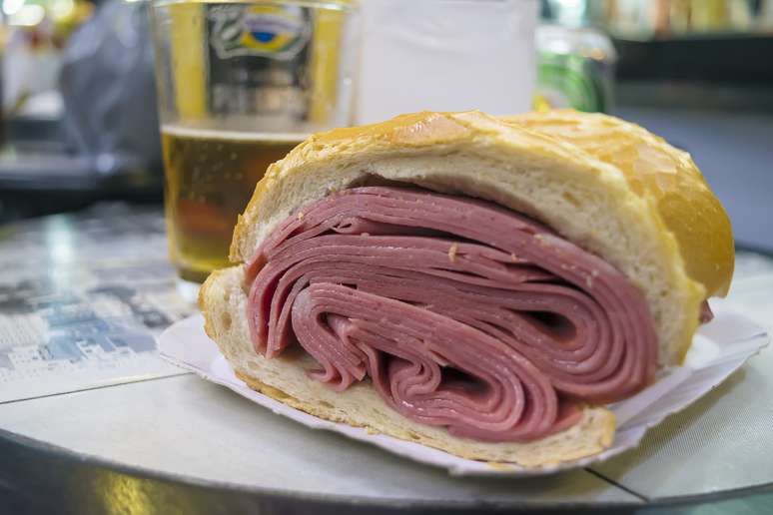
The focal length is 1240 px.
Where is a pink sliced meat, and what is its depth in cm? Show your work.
Location: (449, 310)
Endpoints: (249, 262), (656, 361)
Size in the image = sqrt((656 - 249)^2 + (361 - 262)^2) = 419 px
Physical size: about 10.6 cm
Distance from the camera = focal length * physical size / size in the image = 1240 * 10.6 / 419 = 31.4 cm
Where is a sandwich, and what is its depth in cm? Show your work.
Location: (470, 278)
Endpoints: (199, 302), (730, 258)
Size in the image = sqrt((730 - 199)^2 + (302 - 258)^2) = 533 px
Physical size: about 13.5 cm
Distance from the camera = focal length * physical size / size in the image = 1240 * 13.5 / 533 = 31.4 cm
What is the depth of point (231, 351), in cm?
34.9
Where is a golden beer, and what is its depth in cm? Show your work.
Location: (211, 190)
Endpoints: (179, 271), (237, 132)
Size in the image = sqrt((237 - 179)^2 + (271 - 132)^2) = 151 px
Physical size: about 5.4 cm
Distance from the camera = focal length * physical size / size in the image = 1240 * 5.4 / 151 = 44.3 cm
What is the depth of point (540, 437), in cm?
29.7
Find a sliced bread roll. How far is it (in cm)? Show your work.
Location: (479, 176)
Endpoints: (208, 279), (727, 232)
Size in the image = sqrt((727 - 208)^2 + (279 - 232)^2) = 521 px
Physical size: about 12.8 cm
Distance from the camera = focal length * physical size / size in the image = 1240 * 12.8 / 521 = 30.5 cm
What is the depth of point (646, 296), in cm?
29.4
